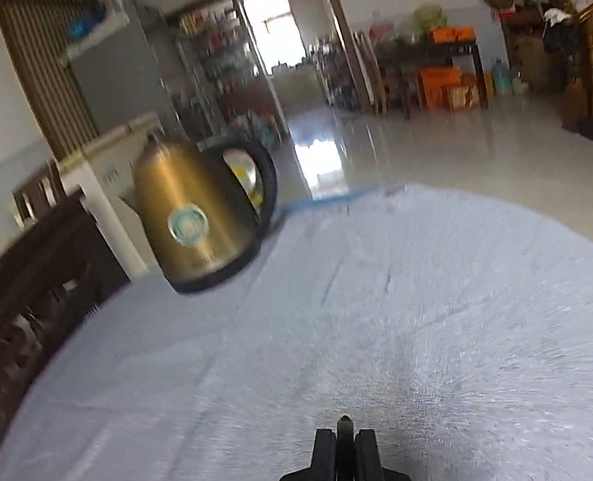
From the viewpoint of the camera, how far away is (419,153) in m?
2.73

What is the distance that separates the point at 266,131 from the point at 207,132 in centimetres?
93.7

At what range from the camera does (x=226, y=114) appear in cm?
444.3

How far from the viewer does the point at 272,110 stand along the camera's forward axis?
182.89 inches

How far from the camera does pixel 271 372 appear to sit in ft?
1.11

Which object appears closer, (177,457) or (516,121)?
(177,457)

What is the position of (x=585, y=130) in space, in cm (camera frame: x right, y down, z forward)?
(213.8, -102.2, 227.8)

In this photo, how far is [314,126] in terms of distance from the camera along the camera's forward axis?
178.35 inches

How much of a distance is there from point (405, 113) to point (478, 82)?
0.95 m

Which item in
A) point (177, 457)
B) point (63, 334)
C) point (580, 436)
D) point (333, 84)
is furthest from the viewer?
point (333, 84)

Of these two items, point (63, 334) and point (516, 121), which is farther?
point (516, 121)

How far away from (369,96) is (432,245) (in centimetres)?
454.4

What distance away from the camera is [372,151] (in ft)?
10.03

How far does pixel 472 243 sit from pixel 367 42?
457.4cm

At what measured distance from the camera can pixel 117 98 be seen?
9.206ft

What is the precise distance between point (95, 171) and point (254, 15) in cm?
389.9

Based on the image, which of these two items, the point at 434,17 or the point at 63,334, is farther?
the point at 434,17

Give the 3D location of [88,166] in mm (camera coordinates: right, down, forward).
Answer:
(-929, -382, 1536)

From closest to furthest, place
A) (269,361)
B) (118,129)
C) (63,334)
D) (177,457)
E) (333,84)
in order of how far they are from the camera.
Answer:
(177,457), (269,361), (63,334), (118,129), (333,84)

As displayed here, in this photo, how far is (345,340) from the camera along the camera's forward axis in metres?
0.34

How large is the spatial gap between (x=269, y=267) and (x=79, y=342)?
35.0 cm

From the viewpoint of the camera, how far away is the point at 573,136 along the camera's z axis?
2.38 m

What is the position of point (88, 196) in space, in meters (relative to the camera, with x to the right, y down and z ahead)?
(-0.944, -0.250, 1.574)
